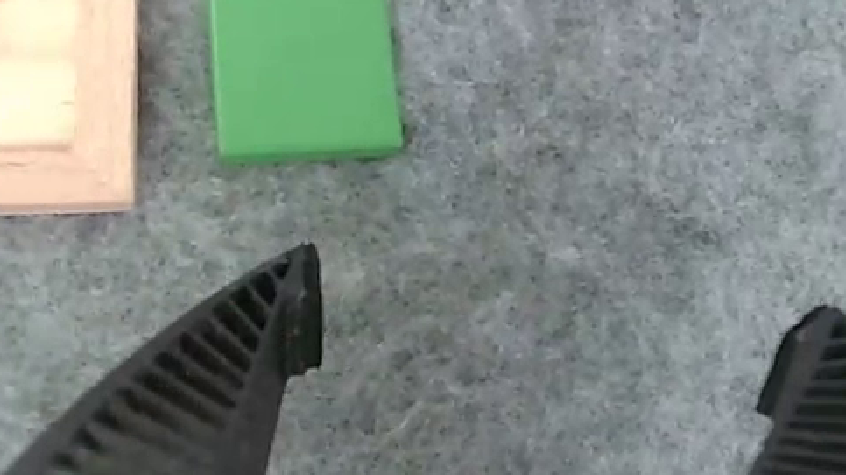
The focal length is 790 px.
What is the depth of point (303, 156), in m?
0.15
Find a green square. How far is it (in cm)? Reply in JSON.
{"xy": [303, 65], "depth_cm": 15.5}
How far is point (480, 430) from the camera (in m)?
0.15
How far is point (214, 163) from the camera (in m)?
0.15
